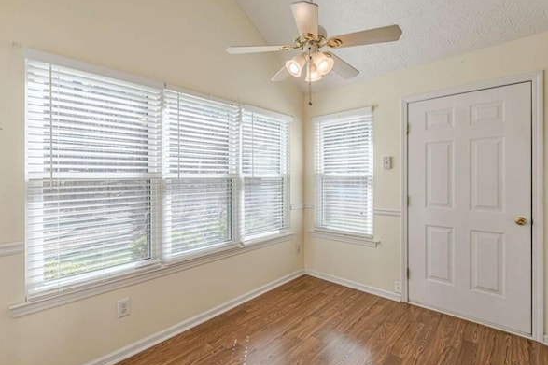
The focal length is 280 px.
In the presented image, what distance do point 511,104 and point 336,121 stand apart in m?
1.69

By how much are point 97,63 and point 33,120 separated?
547 mm

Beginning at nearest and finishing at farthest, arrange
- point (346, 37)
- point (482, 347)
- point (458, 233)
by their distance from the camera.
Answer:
point (346, 37)
point (482, 347)
point (458, 233)

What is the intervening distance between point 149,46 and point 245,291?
8.12 ft

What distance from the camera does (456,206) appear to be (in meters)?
2.58

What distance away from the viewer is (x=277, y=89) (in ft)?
11.0

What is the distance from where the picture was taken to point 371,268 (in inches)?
125

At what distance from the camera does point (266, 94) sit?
3199mm

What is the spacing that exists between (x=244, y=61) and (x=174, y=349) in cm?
274

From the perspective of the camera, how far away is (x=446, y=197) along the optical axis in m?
2.63

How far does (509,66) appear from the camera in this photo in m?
2.28

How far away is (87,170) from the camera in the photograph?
192 centimetres

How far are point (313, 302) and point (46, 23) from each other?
3157 millimetres

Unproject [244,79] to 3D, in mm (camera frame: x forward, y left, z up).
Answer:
(2947, 315, 1098)

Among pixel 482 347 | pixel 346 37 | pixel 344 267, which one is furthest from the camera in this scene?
pixel 344 267

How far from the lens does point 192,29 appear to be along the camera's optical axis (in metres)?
2.49

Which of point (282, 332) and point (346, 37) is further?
point (282, 332)

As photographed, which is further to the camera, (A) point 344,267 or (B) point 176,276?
(A) point 344,267

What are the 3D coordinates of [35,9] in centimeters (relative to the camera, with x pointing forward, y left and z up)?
(169, 143, 104)

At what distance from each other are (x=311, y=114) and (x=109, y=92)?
2.39m

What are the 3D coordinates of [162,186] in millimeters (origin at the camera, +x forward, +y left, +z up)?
(2303, 912, -30)

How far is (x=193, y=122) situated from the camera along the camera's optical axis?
251cm

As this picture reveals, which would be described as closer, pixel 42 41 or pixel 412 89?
pixel 42 41
